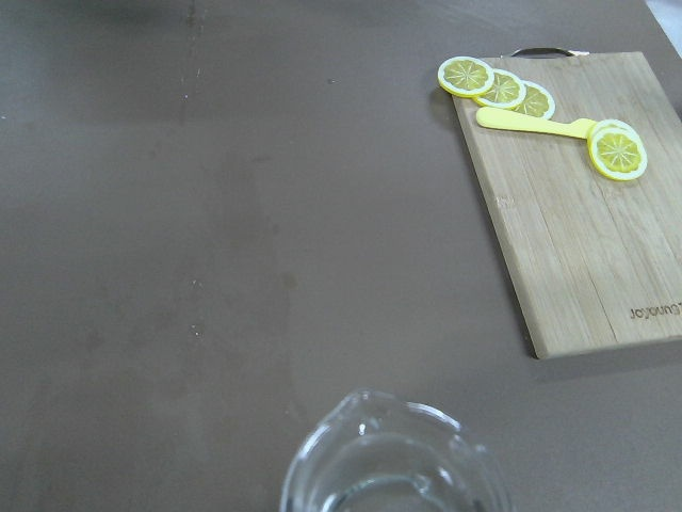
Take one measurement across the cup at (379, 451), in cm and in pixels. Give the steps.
Physical span ≈ 14.2 cm
Opposite edges: (298, 451), (487, 451)
Span in pixels = 487 − 298 = 189 px
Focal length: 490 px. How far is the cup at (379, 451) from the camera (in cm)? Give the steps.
Depth = focal length × physical span / span in pixels = 490 × 14.2 / 189 = 36.8 cm
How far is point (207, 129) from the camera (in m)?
0.482
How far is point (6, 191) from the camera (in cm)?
43.1
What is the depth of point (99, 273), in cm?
40.6
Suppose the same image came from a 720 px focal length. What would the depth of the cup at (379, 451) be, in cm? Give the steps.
Depth = focal length × physical span / span in pixels = 720 × 14.2 / 189 = 54.1 cm
